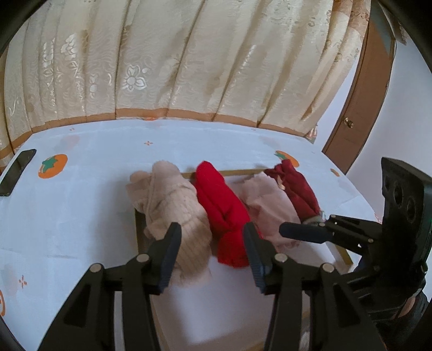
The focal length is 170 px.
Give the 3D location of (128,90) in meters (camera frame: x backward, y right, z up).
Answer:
(-0.357, -0.227, 0.258)

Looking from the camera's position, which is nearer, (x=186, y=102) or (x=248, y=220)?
(x=248, y=220)

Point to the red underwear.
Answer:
(223, 213)

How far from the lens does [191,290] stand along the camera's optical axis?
15.7 cm

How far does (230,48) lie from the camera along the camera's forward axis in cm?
35.7

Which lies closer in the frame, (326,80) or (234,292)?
(234,292)

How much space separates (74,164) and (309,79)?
76.6cm

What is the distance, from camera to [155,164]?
0.595 ft

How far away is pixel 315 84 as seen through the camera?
0.470 m

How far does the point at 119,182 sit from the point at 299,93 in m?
0.650

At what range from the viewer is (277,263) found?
0.071 metres

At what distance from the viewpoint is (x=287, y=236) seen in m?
0.159

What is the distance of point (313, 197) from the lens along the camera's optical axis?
24.0 cm

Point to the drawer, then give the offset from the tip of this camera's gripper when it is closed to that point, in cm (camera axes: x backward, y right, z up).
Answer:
[341, 254], offset (-8.0, 23.8, -9.2)

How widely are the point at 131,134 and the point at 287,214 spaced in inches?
15.15

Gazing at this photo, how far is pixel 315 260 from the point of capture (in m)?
0.216

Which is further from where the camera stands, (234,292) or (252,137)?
(252,137)

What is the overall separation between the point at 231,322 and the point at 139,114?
1.707 ft

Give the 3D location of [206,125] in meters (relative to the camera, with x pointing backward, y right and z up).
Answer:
(-0.494, -0.015, 0.185)
